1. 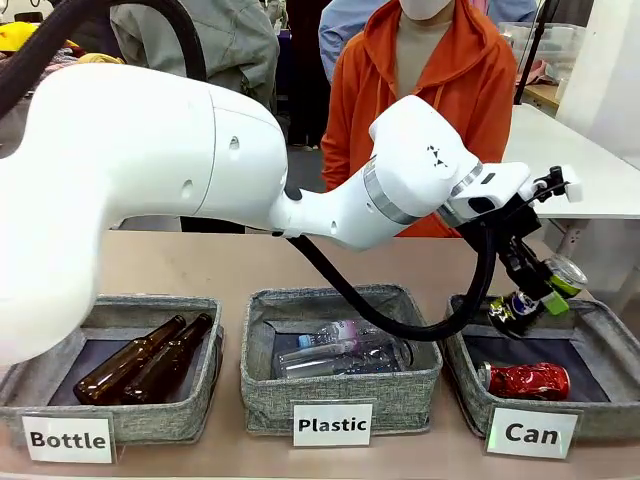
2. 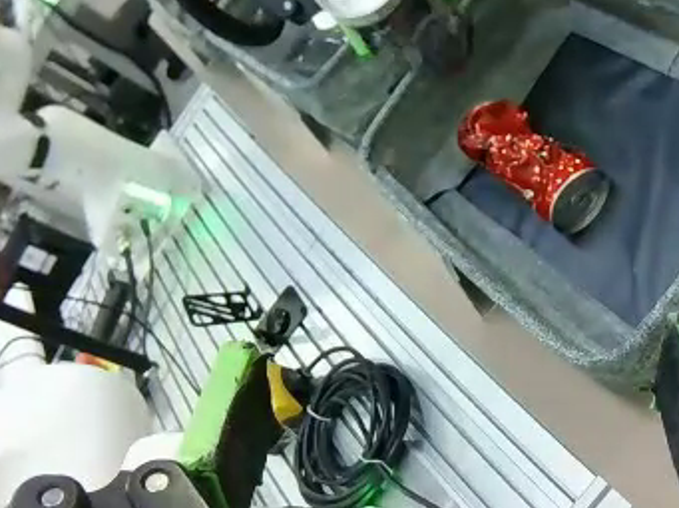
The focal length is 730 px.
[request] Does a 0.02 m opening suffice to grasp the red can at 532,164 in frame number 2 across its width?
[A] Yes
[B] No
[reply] B
